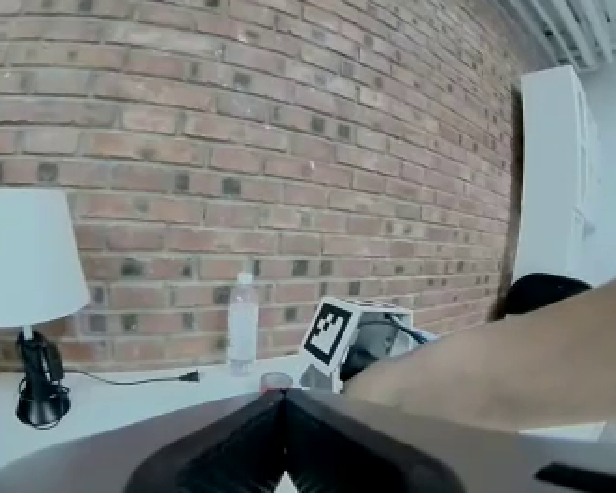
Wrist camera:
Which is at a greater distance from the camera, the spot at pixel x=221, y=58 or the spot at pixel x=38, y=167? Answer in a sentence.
Between the spot at pixel x=221, y=58 and the spot at pixel x=38, y=167, the one lying at greater depth is the spot at pixel x=221, y=58.
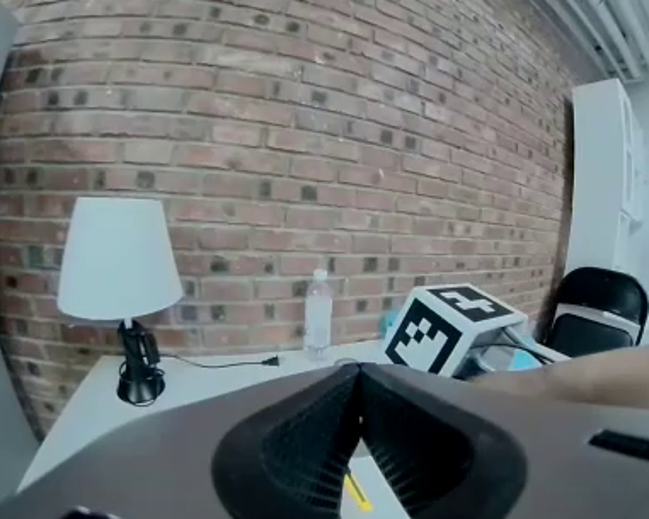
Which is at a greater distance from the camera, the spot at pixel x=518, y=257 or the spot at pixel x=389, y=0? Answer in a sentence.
Between the spot at pixel x=518, y=257 and the spot at pixel x=389, y=0, the one lying at greater depth is the spot at pixel x=518, y=257.
